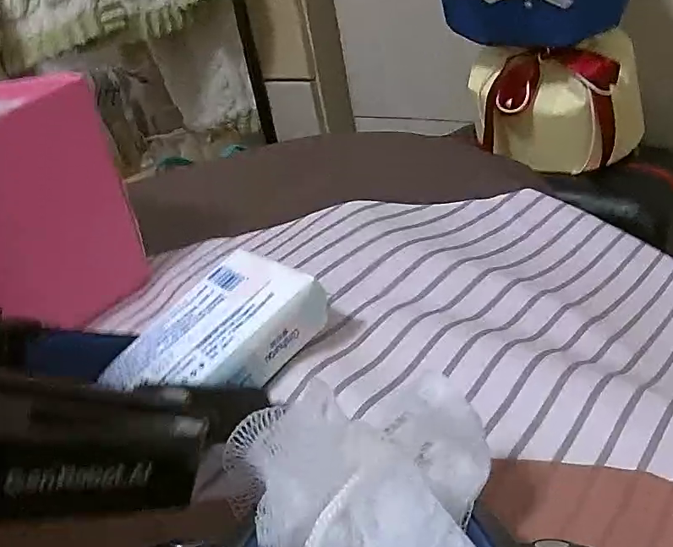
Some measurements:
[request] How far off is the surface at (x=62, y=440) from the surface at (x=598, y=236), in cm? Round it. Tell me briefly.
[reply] Roughly 29 cm.
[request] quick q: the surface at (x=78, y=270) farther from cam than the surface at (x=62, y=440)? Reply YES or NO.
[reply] YES
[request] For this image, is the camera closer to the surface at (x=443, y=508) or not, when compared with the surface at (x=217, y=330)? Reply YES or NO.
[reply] YES
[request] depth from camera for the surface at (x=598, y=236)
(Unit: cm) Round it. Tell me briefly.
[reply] Approximately 32 cm.
